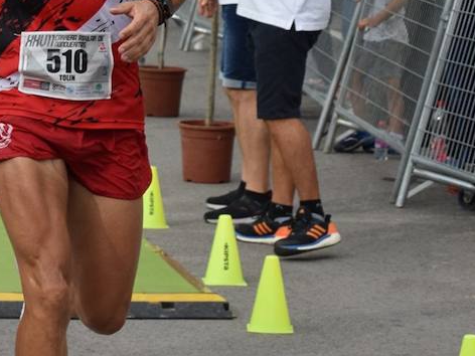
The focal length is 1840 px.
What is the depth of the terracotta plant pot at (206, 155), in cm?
957.8
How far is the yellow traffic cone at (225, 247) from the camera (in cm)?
742.6
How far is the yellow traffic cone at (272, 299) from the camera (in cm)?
671.9
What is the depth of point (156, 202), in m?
8.500
